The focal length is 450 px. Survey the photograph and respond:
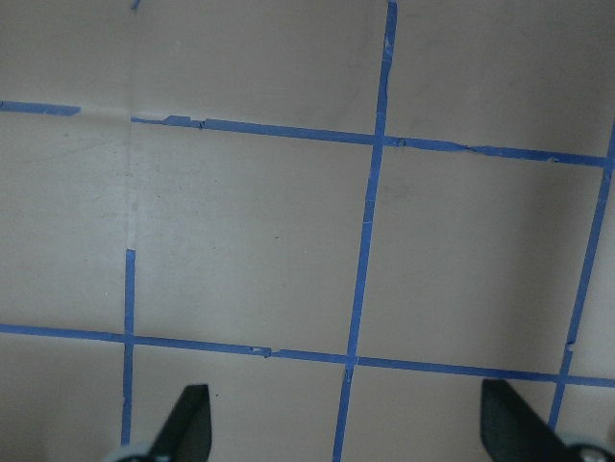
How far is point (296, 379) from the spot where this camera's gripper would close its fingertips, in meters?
0.36

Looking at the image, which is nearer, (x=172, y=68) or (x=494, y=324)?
(x=172, y=68)

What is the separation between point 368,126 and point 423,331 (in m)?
0.23

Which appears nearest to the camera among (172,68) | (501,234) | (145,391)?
(172,68)

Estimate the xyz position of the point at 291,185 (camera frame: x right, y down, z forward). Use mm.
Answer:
(-18, -47, 460)

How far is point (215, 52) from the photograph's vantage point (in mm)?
436

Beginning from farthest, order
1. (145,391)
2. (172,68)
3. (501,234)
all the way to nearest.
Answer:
(145,391)
(501,234)
(172,68)

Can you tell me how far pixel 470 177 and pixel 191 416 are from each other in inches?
15.82

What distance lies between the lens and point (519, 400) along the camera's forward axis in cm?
12.7

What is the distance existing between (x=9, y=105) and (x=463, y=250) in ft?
1.60

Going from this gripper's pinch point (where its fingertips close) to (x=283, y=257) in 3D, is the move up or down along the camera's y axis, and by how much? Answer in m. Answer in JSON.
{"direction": "up", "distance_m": 0.030}

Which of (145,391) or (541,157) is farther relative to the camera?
(145,391)

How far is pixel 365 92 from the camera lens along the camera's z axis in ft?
1.45

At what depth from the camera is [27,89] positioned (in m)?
0.44

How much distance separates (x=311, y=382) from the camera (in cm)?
50.2

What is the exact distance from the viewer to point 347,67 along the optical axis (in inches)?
17.26

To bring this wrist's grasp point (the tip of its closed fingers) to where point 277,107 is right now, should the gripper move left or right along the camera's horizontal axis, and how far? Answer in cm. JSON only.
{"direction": "left", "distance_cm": 4.4}

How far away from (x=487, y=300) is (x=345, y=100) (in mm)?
261

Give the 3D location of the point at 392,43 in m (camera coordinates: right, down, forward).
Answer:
(0.081, -0.182, 0.434)

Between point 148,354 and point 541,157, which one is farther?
point 148,354

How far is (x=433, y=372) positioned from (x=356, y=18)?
38.1 centimetres

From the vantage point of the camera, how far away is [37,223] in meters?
0.47

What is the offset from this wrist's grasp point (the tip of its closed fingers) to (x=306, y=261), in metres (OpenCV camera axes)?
(-0.015, -0.025, 0.316)

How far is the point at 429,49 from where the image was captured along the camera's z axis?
0.43 m

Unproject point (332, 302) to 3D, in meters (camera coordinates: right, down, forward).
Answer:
(0.025, 0.078, 0.484)

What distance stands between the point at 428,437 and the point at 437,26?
1.453 feet

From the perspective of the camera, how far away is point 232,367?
49.9 centimetres
